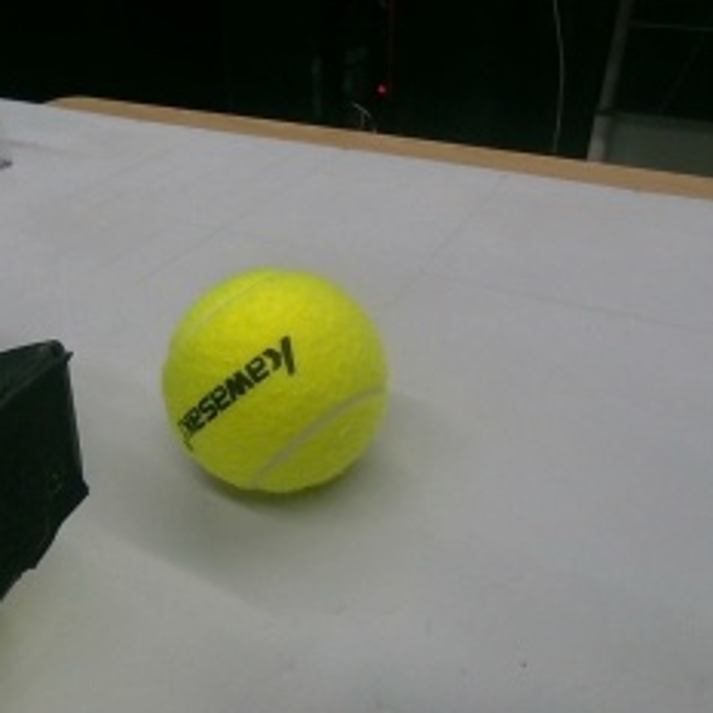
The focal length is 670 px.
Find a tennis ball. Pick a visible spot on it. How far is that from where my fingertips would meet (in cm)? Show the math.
Where the fingertips would meet: at (400, 384), depth ≈ 11.2 cm
Tennis ball: at (273, 374), depth ≈ 16.8 cm
Forward = object depth − fingertip depth = 16.8 − 11.2 = 5.6 cm
Right of the fingertips ≈ -2.7 cm
Down from the fingertips ≈ 0.1 cm
Straight-line distance = √(forward² + right² + down²) = √(5.6² + (-2.7)² + 0.1²) = 6.2 cm
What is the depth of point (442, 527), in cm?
19.5
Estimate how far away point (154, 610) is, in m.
0.174
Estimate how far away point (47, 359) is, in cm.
8.3
